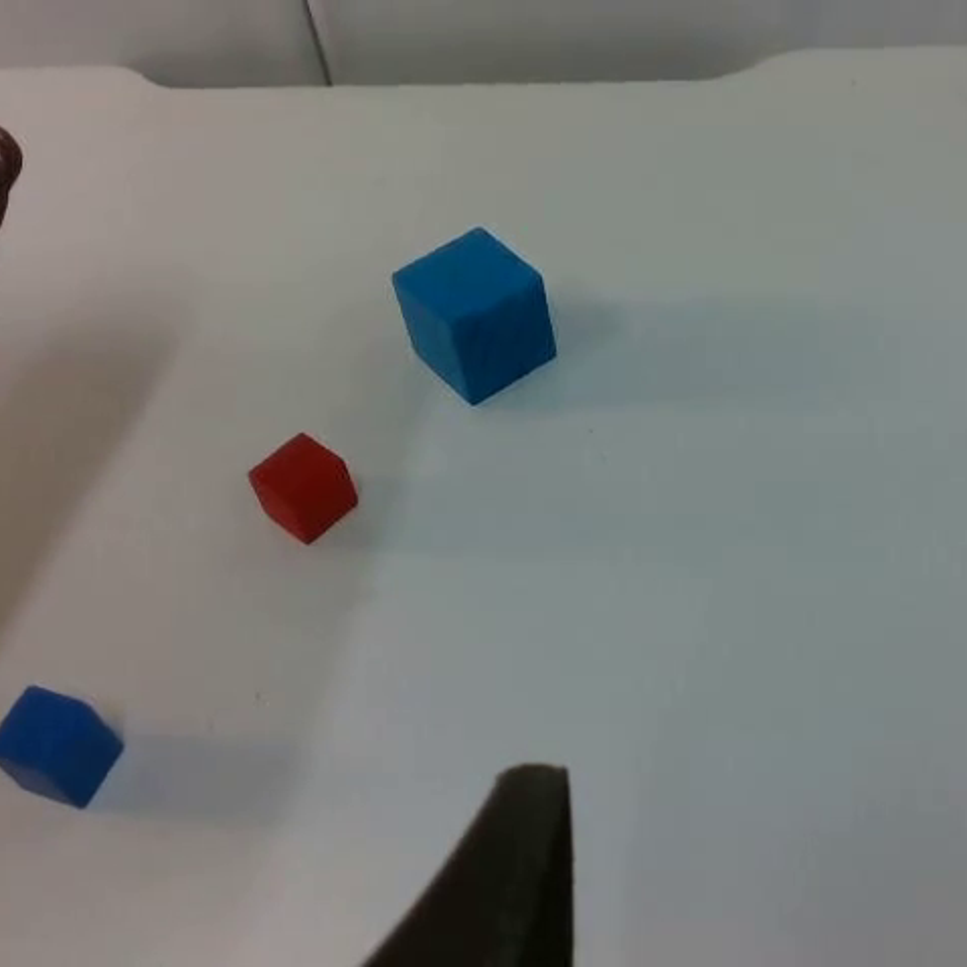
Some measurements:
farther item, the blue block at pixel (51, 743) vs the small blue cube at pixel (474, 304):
small blue cube
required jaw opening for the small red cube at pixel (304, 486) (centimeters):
3.8
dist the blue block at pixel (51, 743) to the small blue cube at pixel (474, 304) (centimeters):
23.7
